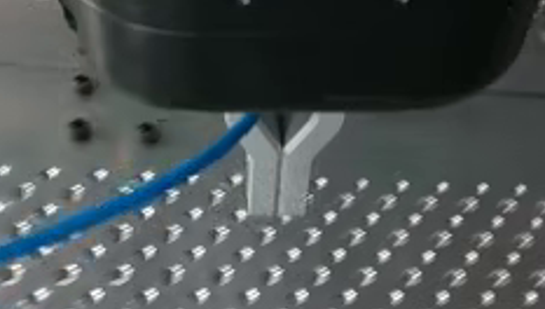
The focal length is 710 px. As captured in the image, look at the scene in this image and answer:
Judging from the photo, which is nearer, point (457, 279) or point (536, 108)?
point (457, 279)

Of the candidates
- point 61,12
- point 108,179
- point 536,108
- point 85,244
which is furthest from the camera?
point 536,108

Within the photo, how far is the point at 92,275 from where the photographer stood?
26.7cm

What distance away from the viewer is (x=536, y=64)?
1.404 feet

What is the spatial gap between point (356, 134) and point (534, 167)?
9.1 cm

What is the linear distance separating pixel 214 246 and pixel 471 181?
0.135 metres

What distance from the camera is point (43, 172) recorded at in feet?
0.967

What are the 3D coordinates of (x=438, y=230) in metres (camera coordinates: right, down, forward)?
(0.074, 0.034, 0.321)

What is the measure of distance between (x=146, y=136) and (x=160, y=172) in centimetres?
1.9

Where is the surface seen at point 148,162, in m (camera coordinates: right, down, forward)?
(-0.055, 0.004, 0.311)

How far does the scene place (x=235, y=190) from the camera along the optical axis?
31.2 centimetres

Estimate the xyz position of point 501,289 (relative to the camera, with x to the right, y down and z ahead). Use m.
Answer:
(0.096, 0.057, 0.306)

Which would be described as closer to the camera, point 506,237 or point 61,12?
point 506,237

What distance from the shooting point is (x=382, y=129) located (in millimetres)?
360

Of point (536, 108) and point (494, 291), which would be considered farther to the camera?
point (536, 108)

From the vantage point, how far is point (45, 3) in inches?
14.64

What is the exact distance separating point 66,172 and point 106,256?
0.152 ft

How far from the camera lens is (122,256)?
275 mm

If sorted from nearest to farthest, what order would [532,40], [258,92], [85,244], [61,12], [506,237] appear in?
[258,92] < [85,244] < [506,237] < [61,12] < [532,40]

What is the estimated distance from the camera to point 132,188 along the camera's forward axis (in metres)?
0.300

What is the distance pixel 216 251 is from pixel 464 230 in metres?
0.115

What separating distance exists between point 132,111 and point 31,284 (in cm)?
10.2

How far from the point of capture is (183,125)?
13.06 inches
